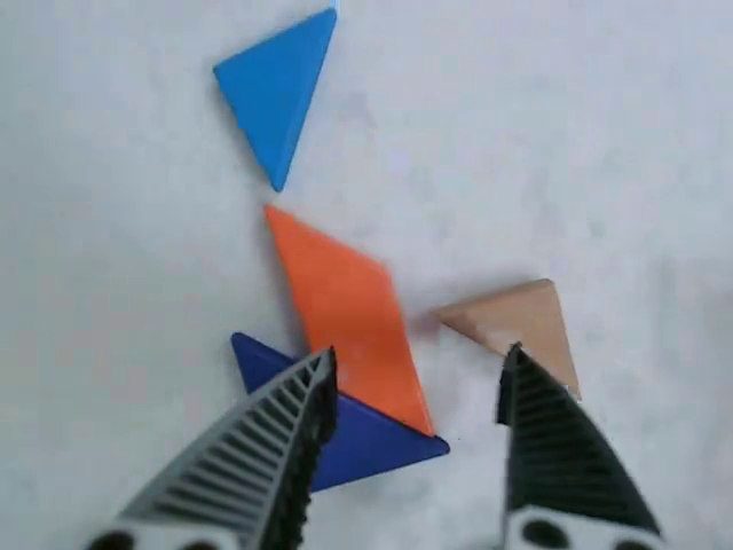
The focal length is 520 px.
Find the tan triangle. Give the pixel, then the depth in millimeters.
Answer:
(521,321), 138 millimeters

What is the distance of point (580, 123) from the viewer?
13.8 cm

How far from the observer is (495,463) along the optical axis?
0.490ft

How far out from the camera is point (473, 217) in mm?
140

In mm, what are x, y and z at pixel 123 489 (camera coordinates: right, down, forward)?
(-69, 60, 146)

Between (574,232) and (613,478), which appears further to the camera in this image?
(574,232)

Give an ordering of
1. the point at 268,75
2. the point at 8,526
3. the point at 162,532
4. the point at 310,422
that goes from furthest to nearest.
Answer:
the point at 8,526, the point at 268,75, the point at 310,422, the point at 162,532

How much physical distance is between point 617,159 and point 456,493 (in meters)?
0.103

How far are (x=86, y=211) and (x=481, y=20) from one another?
0.376 ft

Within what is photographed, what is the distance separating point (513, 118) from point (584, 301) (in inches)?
2.12

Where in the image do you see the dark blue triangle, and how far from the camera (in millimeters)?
(367, 441), 142 millimeters

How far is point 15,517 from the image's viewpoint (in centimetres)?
14.6

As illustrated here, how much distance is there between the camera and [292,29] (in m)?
0.126

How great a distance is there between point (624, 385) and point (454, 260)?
2.40 inches

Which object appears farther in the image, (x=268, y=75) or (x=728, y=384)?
(x=728, y=384)

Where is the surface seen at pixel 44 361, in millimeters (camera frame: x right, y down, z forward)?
(-88, 23, 141)

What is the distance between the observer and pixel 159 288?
140mm

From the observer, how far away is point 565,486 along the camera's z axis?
84 mm

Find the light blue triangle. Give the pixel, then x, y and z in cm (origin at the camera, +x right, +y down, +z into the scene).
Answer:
(281, 86), at (-2.1, -4.6, 12.7)

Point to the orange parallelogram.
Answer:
(344,309)

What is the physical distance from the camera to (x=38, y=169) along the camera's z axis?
135 mm
